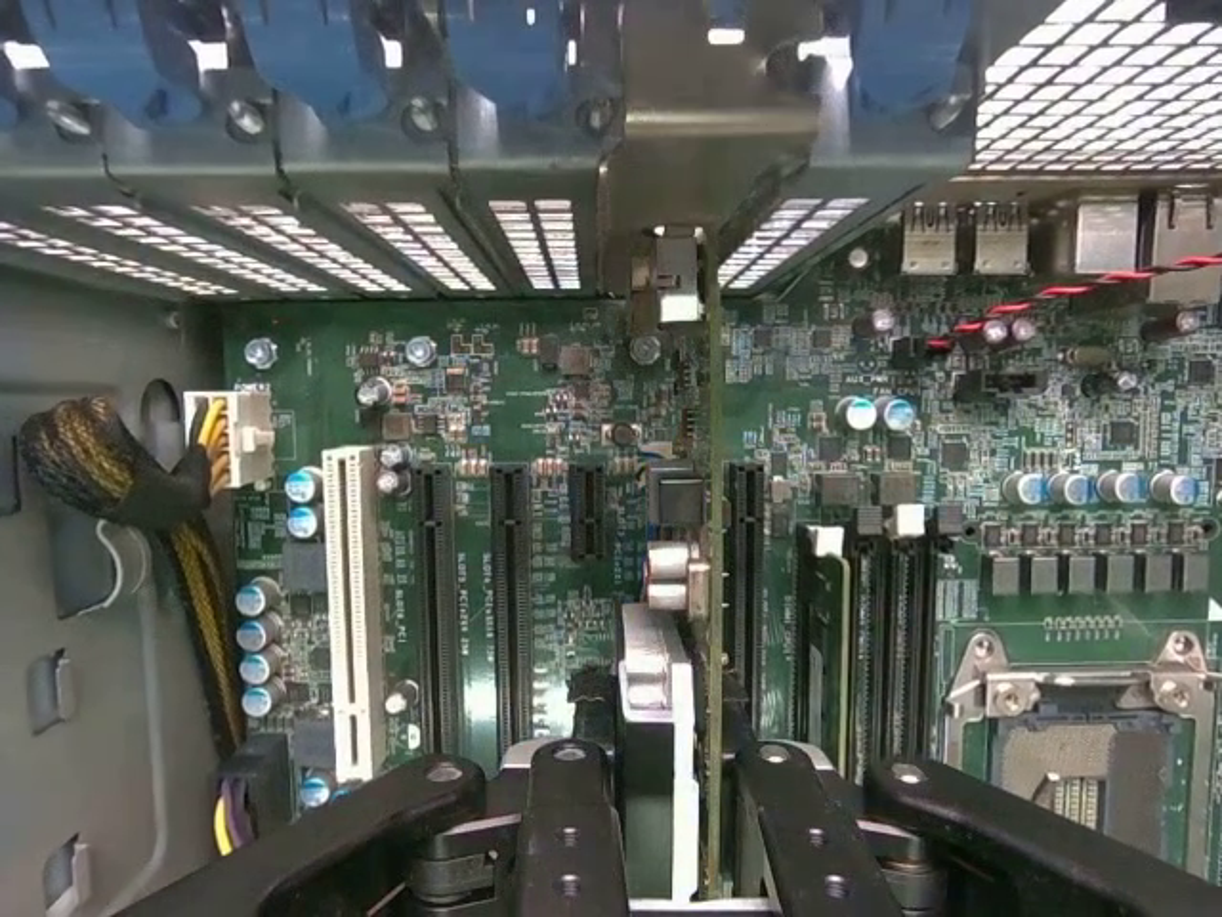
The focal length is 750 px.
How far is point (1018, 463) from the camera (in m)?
0.20
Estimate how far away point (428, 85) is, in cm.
8.5
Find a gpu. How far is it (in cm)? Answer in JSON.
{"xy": [648, 667], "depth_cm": 12.7}
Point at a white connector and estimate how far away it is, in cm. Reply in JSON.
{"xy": [350, 593], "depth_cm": 19.2}
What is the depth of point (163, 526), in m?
0.14
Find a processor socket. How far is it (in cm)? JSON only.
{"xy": [1079, 734], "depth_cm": 20.6}
